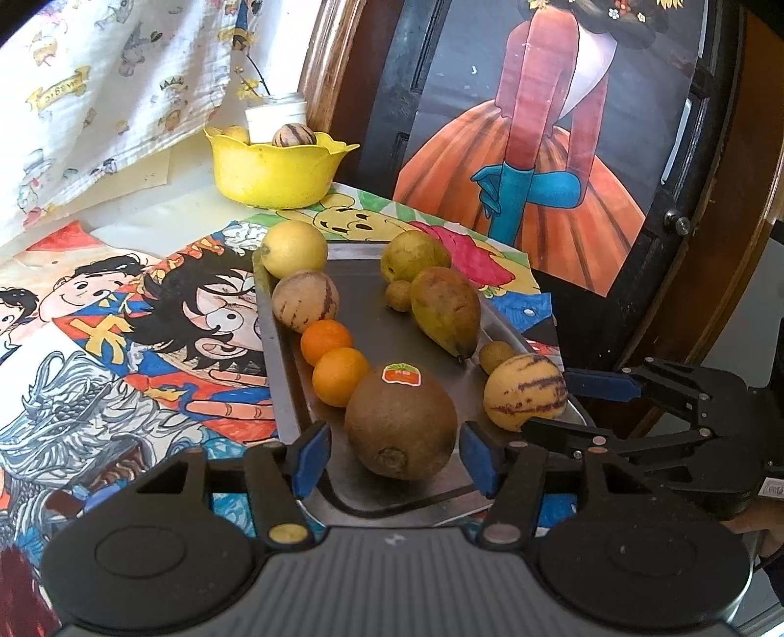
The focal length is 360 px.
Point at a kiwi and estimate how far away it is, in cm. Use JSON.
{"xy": [401, 416], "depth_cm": 15.4}
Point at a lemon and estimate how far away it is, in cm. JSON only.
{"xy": [292, 246], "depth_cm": 28.0}
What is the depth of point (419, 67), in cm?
61.8
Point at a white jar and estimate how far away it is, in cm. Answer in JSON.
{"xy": [276, 111], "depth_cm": 36.5}
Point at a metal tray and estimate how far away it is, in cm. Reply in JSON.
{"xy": [352, 494], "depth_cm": 16.3}
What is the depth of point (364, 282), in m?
0.336
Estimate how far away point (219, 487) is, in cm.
8.7
